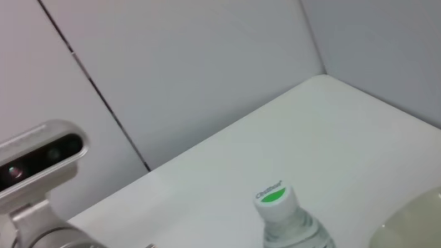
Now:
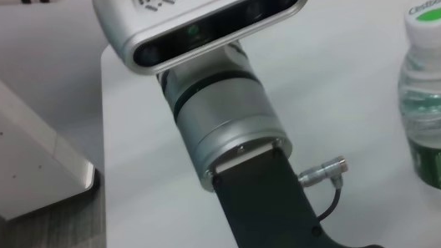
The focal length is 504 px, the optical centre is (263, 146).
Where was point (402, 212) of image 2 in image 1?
out of view
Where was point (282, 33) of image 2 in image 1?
[179, 222]
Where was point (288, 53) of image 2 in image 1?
[186, 239]
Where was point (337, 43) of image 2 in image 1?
[226, 225]
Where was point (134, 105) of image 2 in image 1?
out of view
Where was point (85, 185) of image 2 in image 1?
out of view
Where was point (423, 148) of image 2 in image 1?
out of view
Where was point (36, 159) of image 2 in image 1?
out of view
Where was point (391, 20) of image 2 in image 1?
hidden
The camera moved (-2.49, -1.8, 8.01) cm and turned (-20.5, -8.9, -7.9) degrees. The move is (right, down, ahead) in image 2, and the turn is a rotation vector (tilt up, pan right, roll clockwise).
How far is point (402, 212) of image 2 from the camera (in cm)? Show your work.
In image 1: out of view, so can't triangulate
Depth by eye ≈ 41.7 cm
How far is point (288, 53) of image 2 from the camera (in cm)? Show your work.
In image 1: (186, 239)
Lens distortion: small
With the camera's turn undone = (186, 239) rotated by (20.5, 8.9, 7.9) degrees = (266, 51)
Disparity in x = 266 − 288 = -22 px
Pixels from centre = 266 − 263 = 3 px
Depth = (focal length × move right − pixels from centre × move ahead) ÷ disparity = (504 × (-2.49) − 3 × 8.01) ÷ (-22) = (-1254.96 − 24.03) ÷ (-22) = -1278.99 ÷ (-22) = 58.1 cm
